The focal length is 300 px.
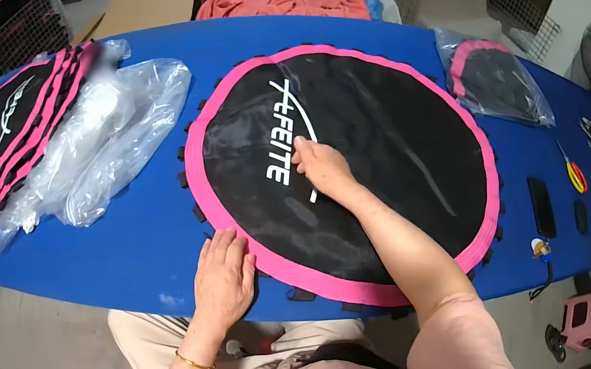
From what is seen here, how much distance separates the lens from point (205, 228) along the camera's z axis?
493mm

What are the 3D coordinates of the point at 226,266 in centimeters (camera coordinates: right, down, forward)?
(-10.2, 12.1, 42.0)

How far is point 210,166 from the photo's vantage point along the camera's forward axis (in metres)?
0.567

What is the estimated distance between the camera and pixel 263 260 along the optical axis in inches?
18.36

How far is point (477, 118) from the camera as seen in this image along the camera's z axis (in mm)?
707

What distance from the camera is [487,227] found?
1.693 ft

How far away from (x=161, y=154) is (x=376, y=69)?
63.7cm

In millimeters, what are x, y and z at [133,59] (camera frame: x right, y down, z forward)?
(-458, -375, 709)

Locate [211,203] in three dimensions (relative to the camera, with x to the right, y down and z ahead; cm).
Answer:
(-15.1, 3.4, 51.9)

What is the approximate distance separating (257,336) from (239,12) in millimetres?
1625

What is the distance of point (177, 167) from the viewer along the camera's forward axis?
55.8 centimetres

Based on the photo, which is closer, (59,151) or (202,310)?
(202,310)

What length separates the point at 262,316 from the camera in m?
0.431

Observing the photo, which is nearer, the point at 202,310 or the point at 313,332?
the point at 202,310

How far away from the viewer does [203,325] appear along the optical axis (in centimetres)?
36.9

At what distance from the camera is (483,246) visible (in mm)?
481

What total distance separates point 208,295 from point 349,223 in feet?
0.892

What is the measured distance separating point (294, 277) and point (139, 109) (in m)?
0.503

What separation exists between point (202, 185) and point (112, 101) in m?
0.308

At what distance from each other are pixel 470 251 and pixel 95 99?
0.845m
